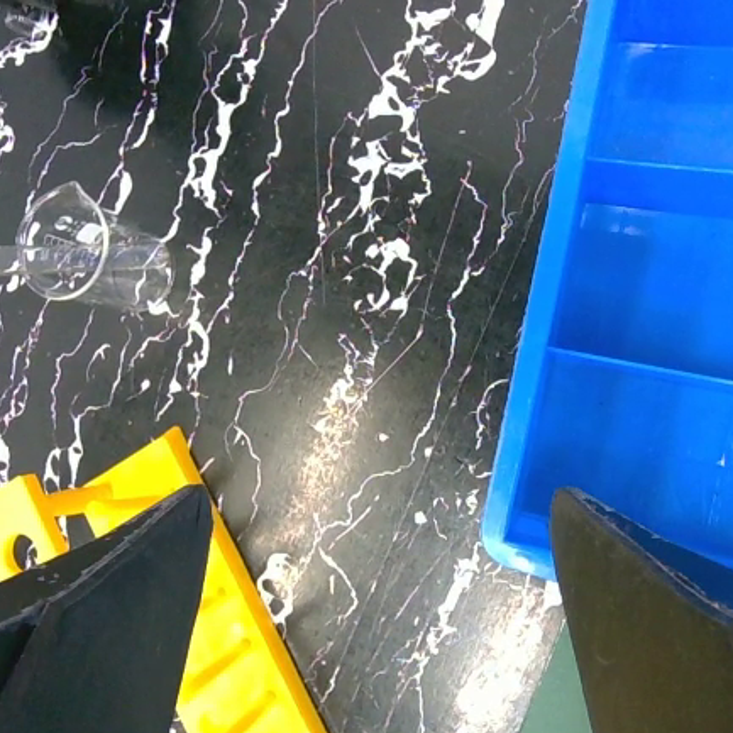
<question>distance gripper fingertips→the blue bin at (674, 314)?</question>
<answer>Approximately 238mm.</answer>
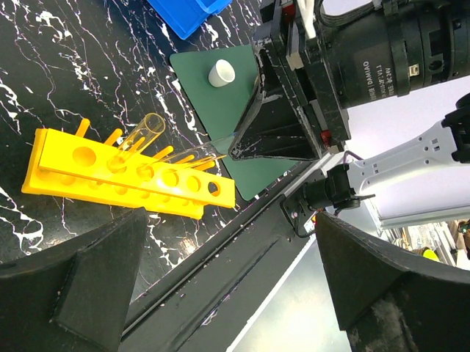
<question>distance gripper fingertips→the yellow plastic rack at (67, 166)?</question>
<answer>Approximately 197mm.</answer>
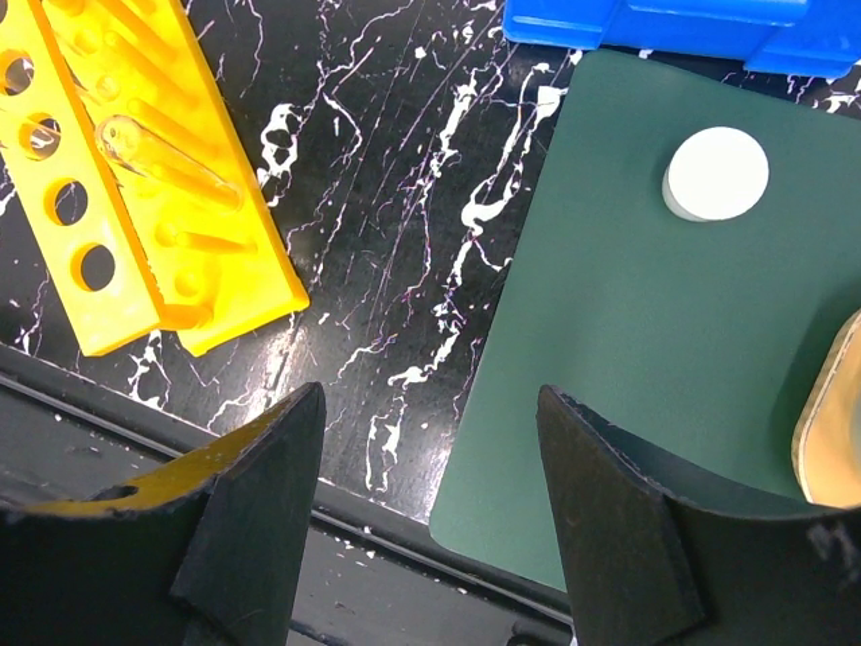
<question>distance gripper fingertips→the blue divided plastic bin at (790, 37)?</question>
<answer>Approximately 268mm.</answer>
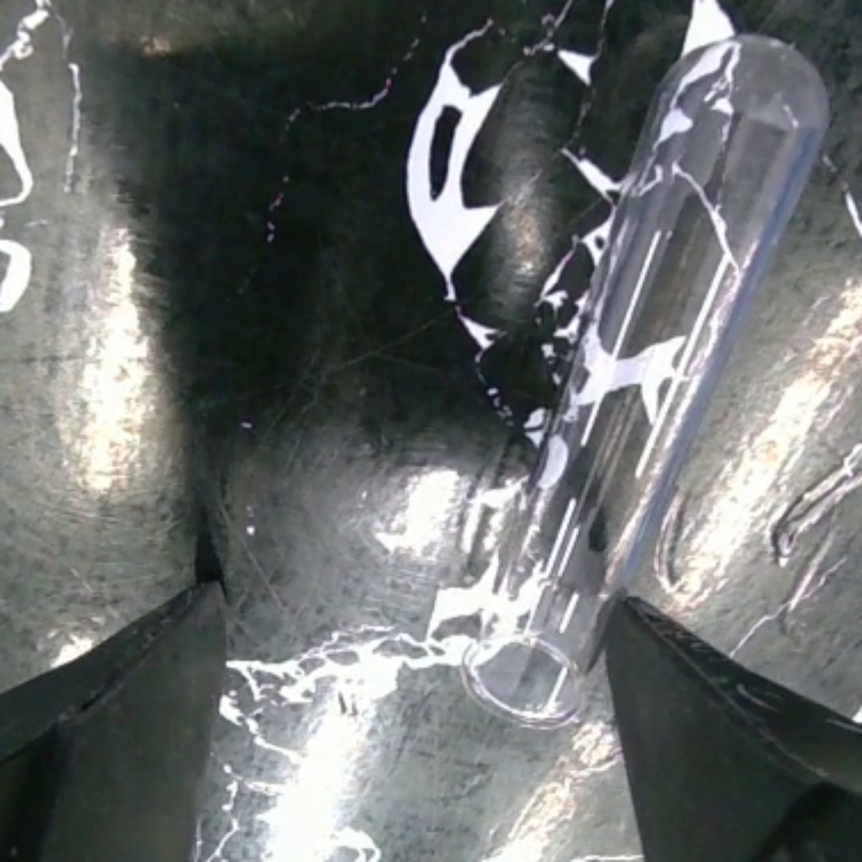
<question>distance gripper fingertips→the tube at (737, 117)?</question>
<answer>Approximately 86mm.</answer>
